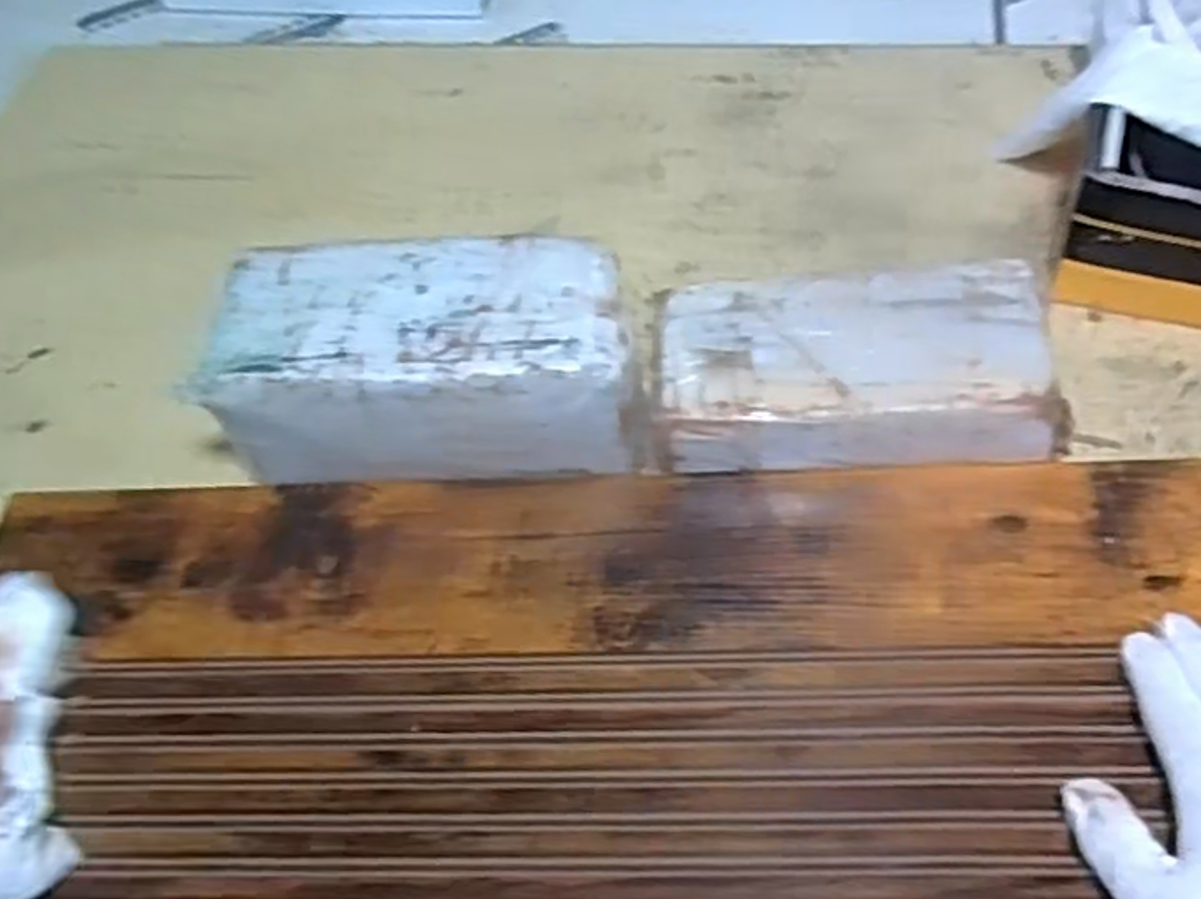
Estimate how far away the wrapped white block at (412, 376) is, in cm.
58.1
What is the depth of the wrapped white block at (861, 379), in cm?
58.3
